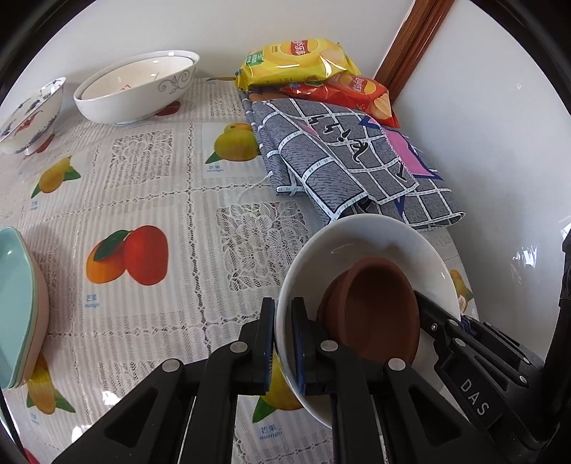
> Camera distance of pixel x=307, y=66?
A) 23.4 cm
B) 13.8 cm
A) 23.4 cm
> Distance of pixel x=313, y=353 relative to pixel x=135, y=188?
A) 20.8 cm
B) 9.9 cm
A) 20.8 cm
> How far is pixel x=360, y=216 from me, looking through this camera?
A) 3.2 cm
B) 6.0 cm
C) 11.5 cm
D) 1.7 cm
C) 11.5 cm
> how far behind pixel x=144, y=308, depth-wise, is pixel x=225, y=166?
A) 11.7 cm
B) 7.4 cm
B) 7.4 cm
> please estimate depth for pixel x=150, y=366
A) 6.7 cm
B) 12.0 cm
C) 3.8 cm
B) 12.0 cm
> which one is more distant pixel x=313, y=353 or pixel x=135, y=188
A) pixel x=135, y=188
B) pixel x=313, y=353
A) pixel x=135, y=188
